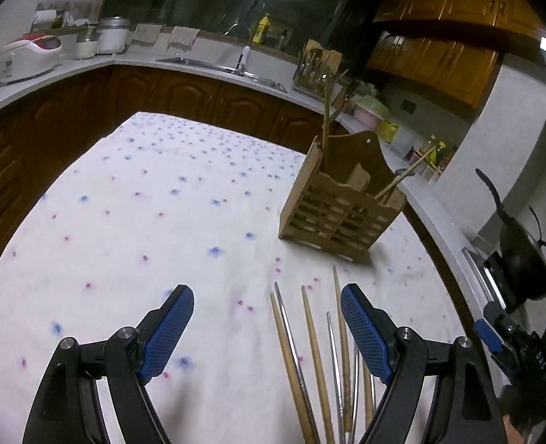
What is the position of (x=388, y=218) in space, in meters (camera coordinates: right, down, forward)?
(0.166, -0.006, 0.299)

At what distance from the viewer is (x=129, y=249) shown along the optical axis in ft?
0.723

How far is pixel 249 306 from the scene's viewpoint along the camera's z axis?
0.234 m

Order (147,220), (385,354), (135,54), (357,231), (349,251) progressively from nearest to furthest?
1. (385,354)
2. (147,220)
3. (357,231)
4. (349,251)
5. (135,54)

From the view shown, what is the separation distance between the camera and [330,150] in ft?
1.004

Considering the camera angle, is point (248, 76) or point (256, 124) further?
point (248, 76)

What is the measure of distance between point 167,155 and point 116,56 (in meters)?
1.402

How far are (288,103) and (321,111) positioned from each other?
197mm

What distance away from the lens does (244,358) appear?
0.619ft

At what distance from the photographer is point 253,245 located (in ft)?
0.994

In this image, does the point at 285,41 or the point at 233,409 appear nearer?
the point at 233,409

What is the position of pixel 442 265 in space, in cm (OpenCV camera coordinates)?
(45.0, 11.2, 47.6)

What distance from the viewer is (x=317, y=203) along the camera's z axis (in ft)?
0.965

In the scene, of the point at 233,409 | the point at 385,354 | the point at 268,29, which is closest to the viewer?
the point at 385,354

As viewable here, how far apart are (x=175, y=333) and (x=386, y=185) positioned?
34.6 centimetres

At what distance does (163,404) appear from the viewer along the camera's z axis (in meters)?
0.127

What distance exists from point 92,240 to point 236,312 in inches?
7.35

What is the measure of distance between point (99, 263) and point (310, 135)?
1311 millimetres

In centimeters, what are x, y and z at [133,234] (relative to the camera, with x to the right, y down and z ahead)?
(-16.5, 1.4, 23.6)

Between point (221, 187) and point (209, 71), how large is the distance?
1052mm

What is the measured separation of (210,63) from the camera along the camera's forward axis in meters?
1.360

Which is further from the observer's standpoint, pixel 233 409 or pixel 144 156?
pixel 144 156

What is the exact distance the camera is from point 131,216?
252 mm
